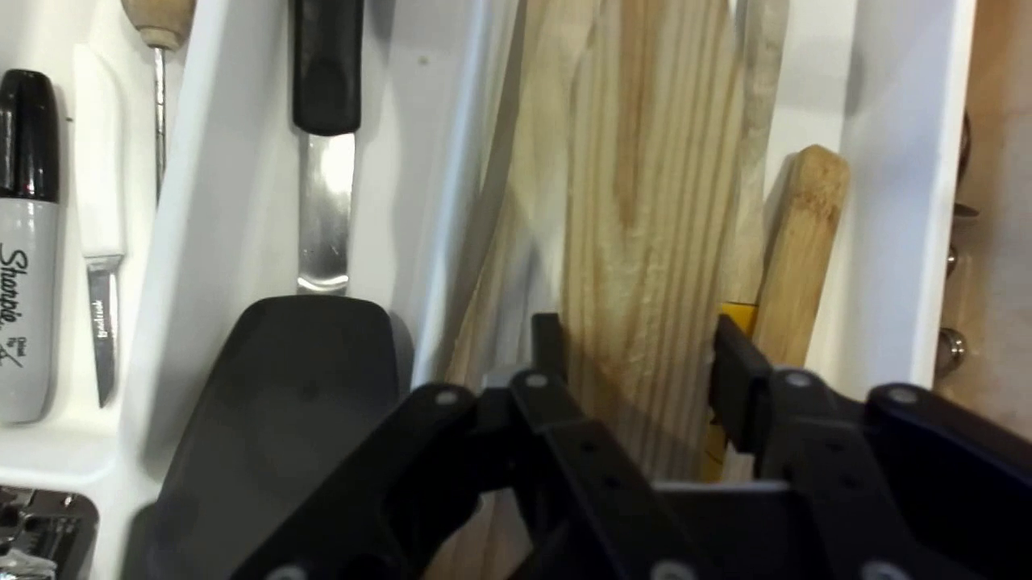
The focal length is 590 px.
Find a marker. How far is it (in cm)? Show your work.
Pixel: (30, 180)
Endpoints: (29, 71), (29, 420)
Size in pixels = 420 - 71 = 349 px
Actual size ≈ 13.8 cm
Depth = focal length × actual size / size in pixels = 590 × 13.8 / 349 = 23.3 cm
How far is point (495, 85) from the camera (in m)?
0.235
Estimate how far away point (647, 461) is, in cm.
15.7
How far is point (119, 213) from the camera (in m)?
0.243
